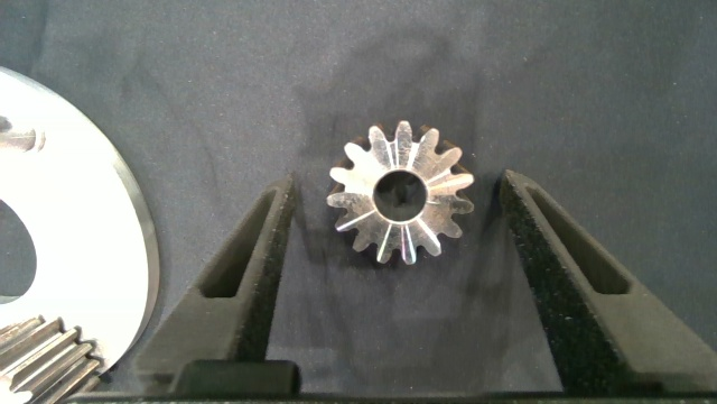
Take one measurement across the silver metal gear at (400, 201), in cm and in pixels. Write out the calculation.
True span ~ 4.0 cm
Edges: (400, 122), (400, 250)
Apparent span = 250 - 122 = 128 px
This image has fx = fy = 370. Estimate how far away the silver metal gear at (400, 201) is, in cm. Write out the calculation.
Depth = focal length * true span / apparent span = 370 * 4.0 / 128 = 11.6 cm
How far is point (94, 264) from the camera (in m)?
0.14
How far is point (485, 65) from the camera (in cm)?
11.6
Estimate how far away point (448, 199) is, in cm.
11.3
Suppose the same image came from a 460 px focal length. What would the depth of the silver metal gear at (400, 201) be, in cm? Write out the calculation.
Depth = focal length * true span / apparent span = 460 * 4.0 / 128 = 14.4 cm
